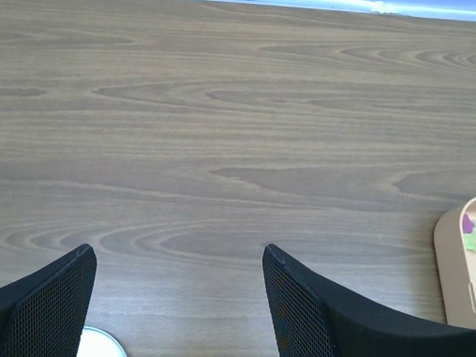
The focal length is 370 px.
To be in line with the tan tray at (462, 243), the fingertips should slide 10 in to the right.
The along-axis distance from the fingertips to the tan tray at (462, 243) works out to 4 in.
